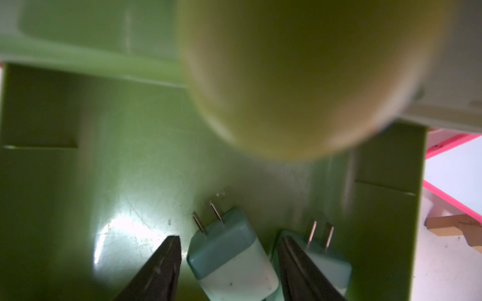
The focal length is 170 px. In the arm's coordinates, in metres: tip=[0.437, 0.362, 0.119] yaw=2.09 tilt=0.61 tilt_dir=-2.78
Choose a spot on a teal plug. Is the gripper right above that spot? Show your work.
Teal plug: pixel (229, 257)
Where the gripper would land: (235, 245)
Error right in the image ≈ -0.003 m
Error up in the image ≈ -0.007 m
Image right, in the arm's axes = (cos(yaw), sin(yaw)) = (cos(2.09), sin(2.09)) = (-0.496, 0.868)
Image up, in the arm's axes = (-sin(yaw), cos(yaw)) = (-0.868, -0.496)
Move = error right × image right + error up × image up = -0.003 × (-0.496, 0.868) + (-0.007) × (-0.868, -0.496) = (0.008, 0.001) m
Goal = tip + move = (0.437, 0.362) + (0.008, 0.001) = (0.445, 0.363) m
Length of the move = √(0.008² + 0.001²) = 0.008 m
Lined up (within 0.02 m)? 0.008 < 0.02, so yes
